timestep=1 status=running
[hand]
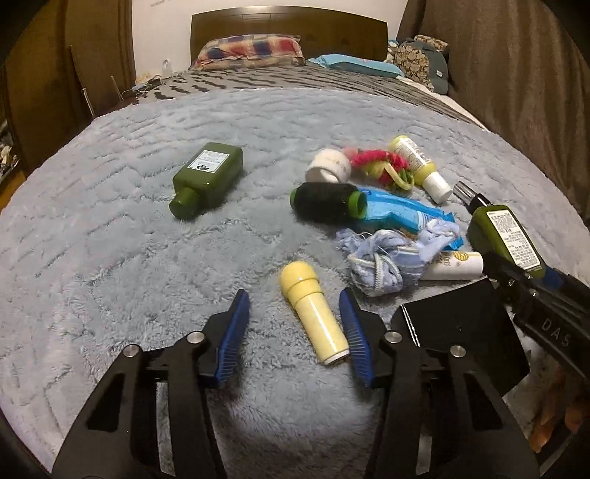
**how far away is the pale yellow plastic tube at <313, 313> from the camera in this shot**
approximately 10.2 centimeters

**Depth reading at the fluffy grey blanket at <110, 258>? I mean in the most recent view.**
approximately 12.1 centimeters

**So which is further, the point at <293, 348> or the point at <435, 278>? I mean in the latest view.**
the point at <435, 278>

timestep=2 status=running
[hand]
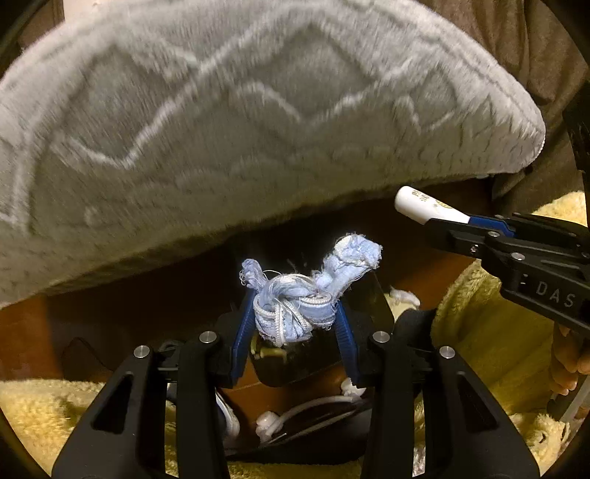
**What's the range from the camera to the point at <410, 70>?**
approximately 9.7 centimeters

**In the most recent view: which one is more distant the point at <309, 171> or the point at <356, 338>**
the point at <309, 171>

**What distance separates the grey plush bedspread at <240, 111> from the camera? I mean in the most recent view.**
approximately 8.9 centimeters

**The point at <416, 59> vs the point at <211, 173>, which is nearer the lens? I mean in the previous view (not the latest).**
the point at <211, 173>

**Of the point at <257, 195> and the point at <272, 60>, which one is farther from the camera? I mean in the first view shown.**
the point at <272, 60>

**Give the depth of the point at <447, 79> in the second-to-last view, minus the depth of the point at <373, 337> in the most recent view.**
86.6 centimeters

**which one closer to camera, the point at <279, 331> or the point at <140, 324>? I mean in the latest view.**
the point at <279, 331>

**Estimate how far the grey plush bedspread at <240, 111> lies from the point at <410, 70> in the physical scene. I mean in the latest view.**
approximately 10.5 centimeters

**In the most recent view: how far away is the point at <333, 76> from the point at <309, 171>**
approximately 6.6 centimeters

